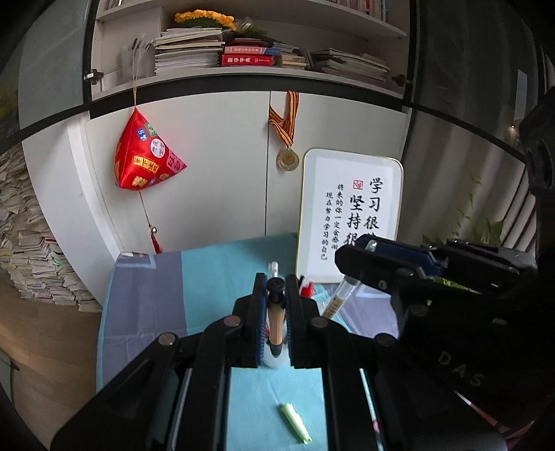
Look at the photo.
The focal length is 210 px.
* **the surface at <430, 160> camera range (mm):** 617
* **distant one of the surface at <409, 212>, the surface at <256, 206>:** surface at <409, 212>
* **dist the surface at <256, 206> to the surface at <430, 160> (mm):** 665
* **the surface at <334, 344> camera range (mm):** 64
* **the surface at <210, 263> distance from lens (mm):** 403
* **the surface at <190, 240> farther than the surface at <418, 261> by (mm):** 552
